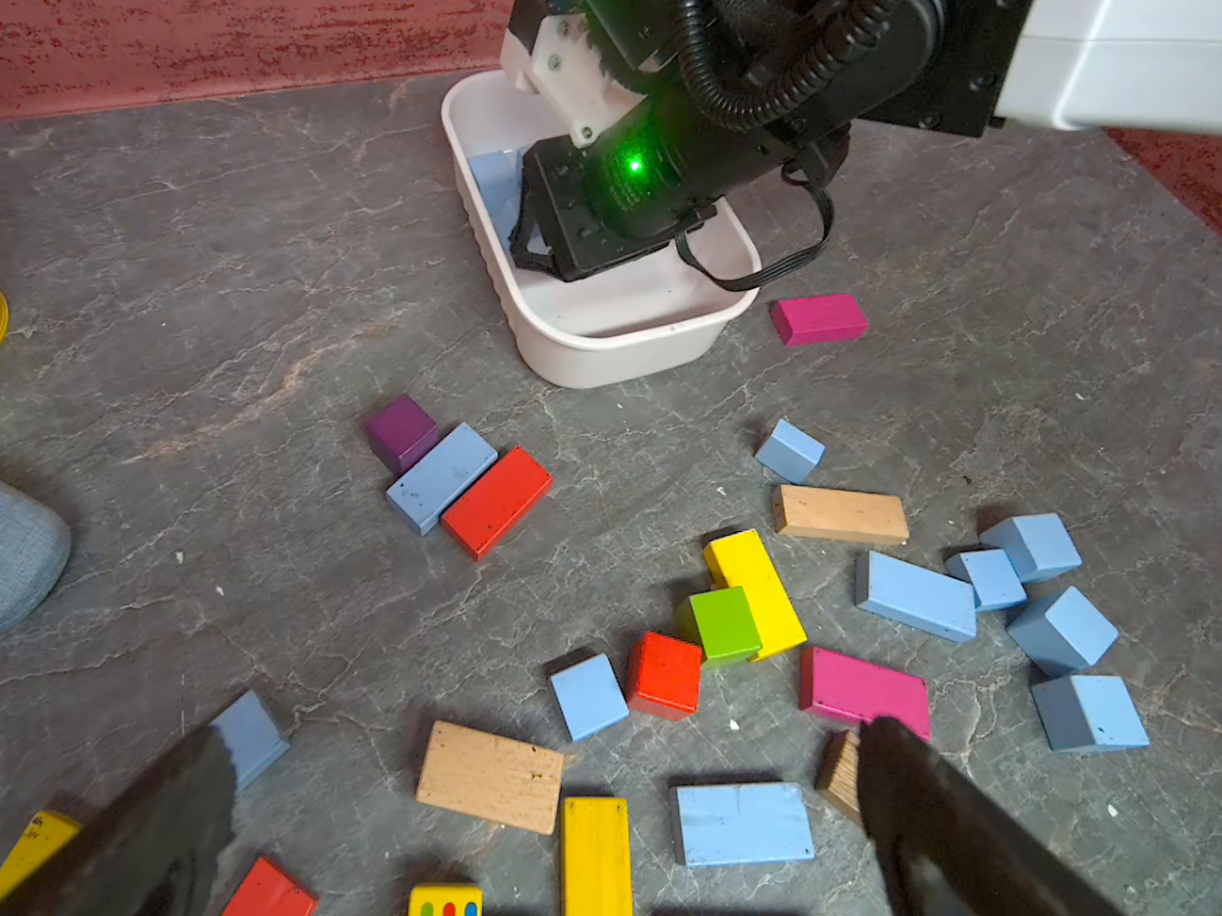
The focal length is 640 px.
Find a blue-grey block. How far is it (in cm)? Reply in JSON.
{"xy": [901, 592], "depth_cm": 35.2}
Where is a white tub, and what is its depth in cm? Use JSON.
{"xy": [631, 301], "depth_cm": 45.5}
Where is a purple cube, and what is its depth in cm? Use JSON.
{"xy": [405, 431], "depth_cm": 35.3}
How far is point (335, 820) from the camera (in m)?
0.283
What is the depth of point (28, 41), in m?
0.469
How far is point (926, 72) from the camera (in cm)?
19.8
